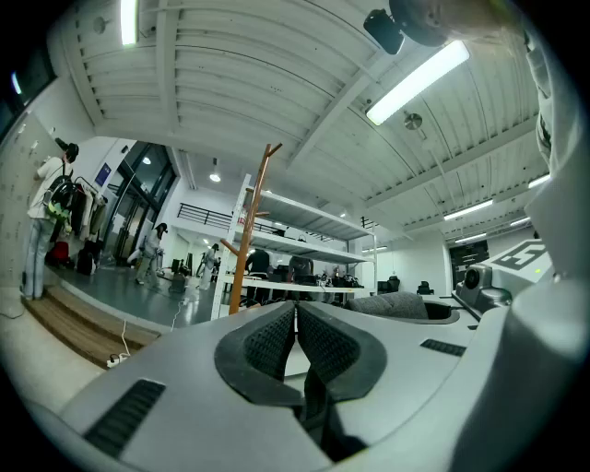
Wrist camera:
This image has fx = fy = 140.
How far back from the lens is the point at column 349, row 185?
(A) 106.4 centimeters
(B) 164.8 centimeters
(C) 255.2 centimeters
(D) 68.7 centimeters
C
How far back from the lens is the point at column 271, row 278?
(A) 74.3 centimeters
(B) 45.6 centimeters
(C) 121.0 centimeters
C
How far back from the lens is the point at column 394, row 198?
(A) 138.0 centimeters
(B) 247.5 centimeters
B
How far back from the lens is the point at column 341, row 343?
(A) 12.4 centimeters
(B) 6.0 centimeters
B
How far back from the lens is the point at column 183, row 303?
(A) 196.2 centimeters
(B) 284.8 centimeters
A
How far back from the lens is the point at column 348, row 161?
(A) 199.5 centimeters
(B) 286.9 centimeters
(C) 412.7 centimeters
A
